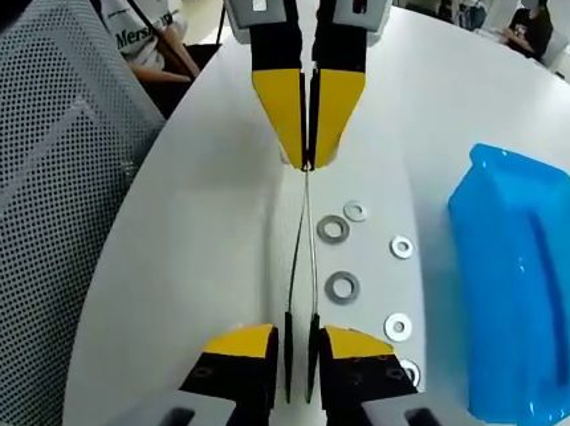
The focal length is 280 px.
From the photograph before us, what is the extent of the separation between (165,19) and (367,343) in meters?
0.86

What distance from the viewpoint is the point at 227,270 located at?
14.9 cm

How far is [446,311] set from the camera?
0.448ft

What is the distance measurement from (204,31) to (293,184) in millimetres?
2592

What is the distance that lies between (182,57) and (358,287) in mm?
786

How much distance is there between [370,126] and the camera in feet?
0.73

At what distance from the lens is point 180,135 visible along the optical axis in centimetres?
20.6

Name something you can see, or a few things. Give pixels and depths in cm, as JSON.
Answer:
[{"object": "washers", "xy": [341, 286], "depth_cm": 14.6}, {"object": "tweezers", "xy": [312, 254], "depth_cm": 15.6}]

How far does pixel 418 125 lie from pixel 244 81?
17.2 centimetres

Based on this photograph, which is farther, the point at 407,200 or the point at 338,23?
the point at 407,200

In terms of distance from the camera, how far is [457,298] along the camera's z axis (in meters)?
0.14

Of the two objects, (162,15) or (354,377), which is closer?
(354,377)

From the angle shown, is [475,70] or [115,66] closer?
[115,66]

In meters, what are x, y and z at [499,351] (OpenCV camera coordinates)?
(0.103, 0.070, 0.095)

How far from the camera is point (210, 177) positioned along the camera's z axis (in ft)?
0.60

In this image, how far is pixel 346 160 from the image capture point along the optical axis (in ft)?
0.65

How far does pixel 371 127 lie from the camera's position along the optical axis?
0.726ft

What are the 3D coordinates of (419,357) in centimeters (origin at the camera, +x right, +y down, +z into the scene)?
(7.0, 7.9, 12.3)
